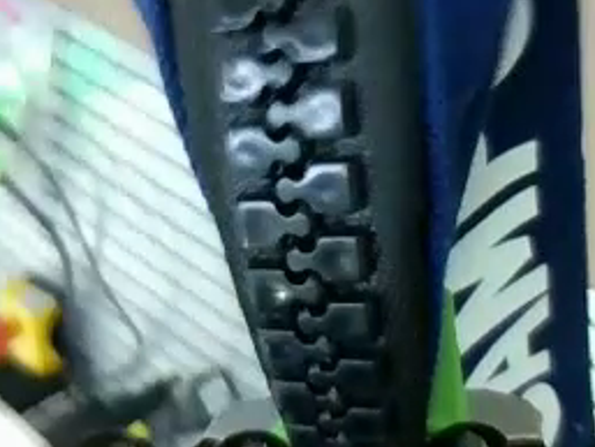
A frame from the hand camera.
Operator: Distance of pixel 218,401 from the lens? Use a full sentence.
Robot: Looking through the camera, pixel 218,401 is about 77.3 centimeters away.
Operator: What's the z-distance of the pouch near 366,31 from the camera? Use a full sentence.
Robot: The scene depth at the pouch near 366,31 is 8.8 centimeters.
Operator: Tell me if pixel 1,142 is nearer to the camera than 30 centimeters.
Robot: no
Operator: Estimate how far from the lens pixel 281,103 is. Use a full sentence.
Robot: Seen from the camera, pixel 281,103 lies at a depth of 9.2 centimeters.
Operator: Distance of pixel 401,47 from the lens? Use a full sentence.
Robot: From the lens, pixel 401,47 is about 8.9 centimeters away.
